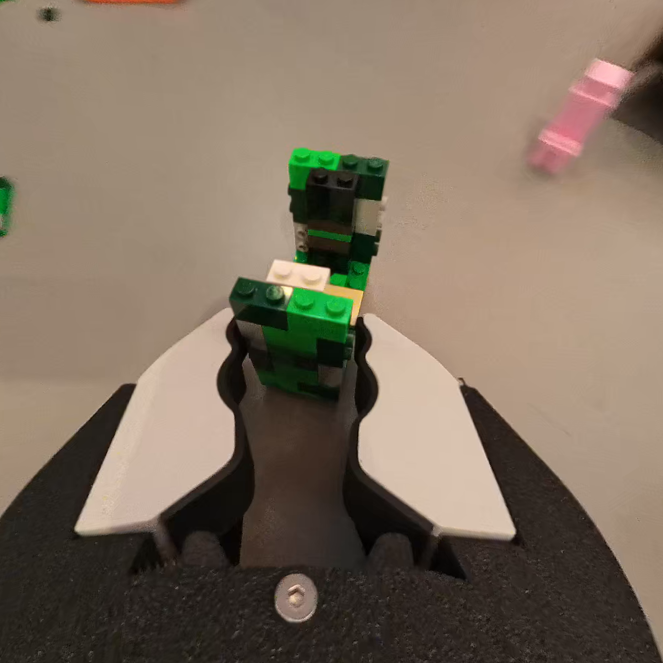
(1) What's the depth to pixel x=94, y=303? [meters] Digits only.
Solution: 0.160
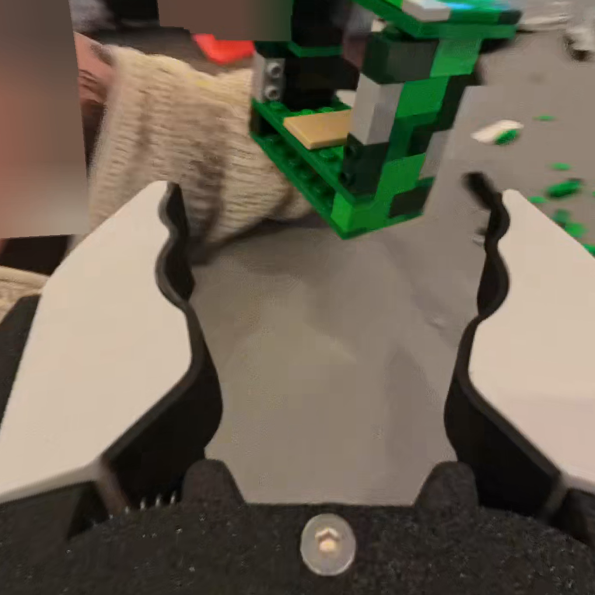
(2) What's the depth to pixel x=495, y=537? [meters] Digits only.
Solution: 0.053
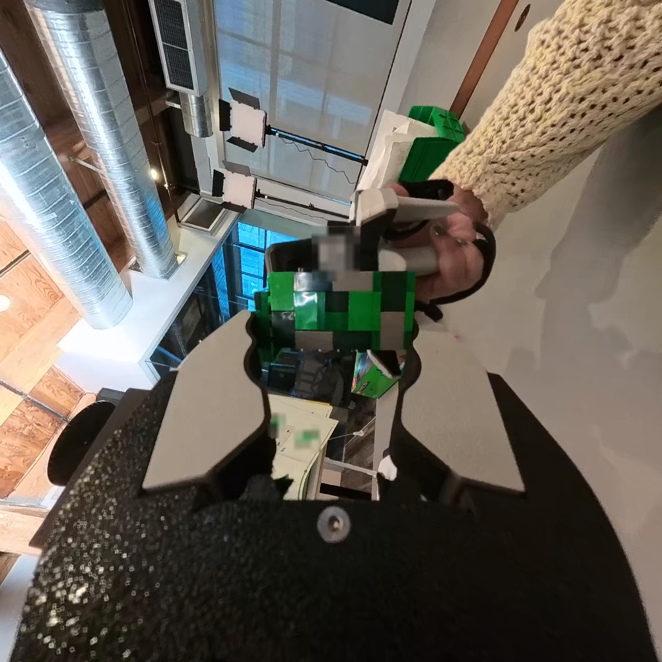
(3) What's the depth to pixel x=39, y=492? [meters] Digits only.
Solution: 2.932
